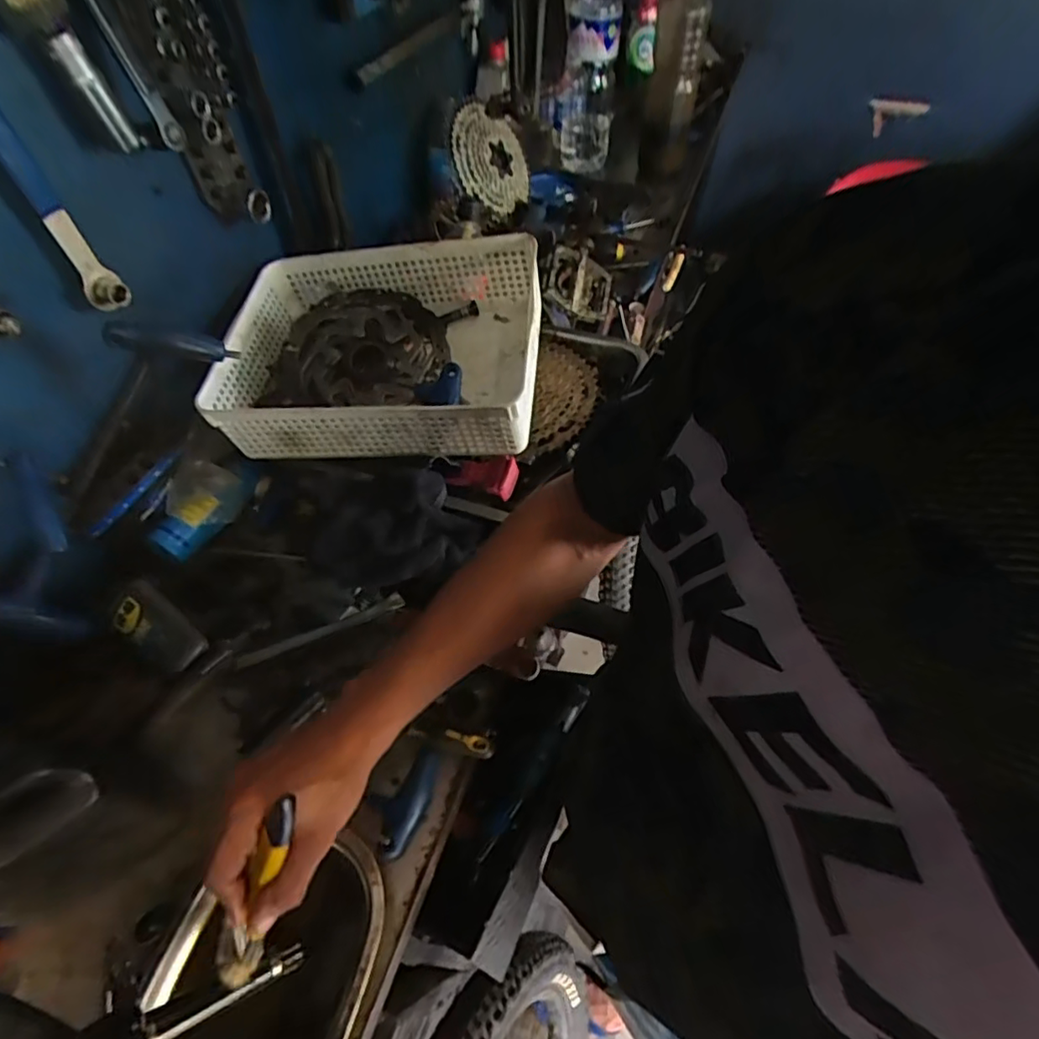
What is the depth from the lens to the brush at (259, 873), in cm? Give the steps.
Edge pixels: (276, 802), (229, 989)
True span across the line of sight ≈ 12.7 cm
Apparent span = √((276 − 229)² + (989 − 802)²) = 193 px
Focal length ≈ 600 px
Depth = focal length × true span / apparent span = 600 × 12.7 / 193 = 39.5 cm
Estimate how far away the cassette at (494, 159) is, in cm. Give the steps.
Edge pixels: (465, 102), (506, 218)
True span across the line of sight ≈ 20.4 cm
Apparent span = √((506 − 465)² + (218 − 102)²) = 123 px
Depth = focal length × true span / apparent span = 600 × 20.4 / 123 = 99.5 cm
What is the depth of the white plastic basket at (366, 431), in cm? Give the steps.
Edge pixels: (202, 382), (536, 376)
True span across the line of sight ≈ 35.8 cm
Apparent span = √((536 − 202)² + (382 − 376)²) = 334 px
Depth = focal length × true span / apparent span = 600 × 35.8 / 334 = 64.3 cm
